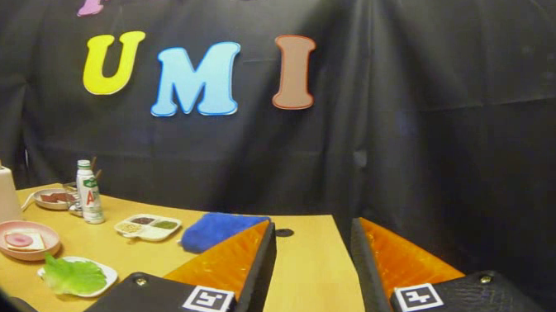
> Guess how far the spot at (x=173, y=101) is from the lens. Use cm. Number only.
75.3
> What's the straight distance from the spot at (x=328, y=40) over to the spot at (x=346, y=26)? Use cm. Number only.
7.1
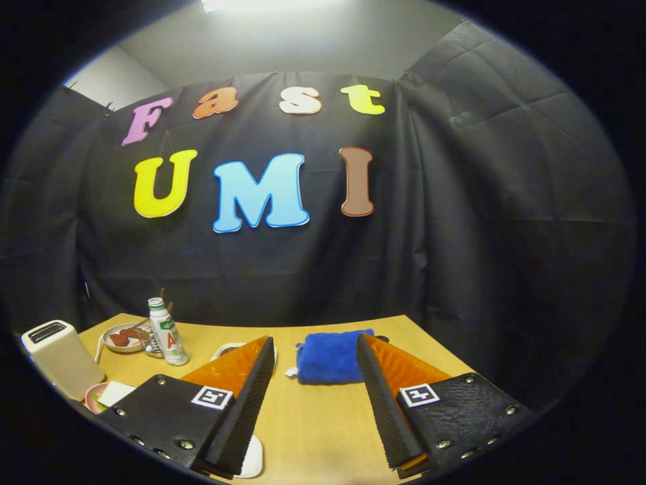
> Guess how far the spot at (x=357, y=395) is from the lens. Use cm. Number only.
32.4
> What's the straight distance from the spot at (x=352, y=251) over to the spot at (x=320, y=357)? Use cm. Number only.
49.5
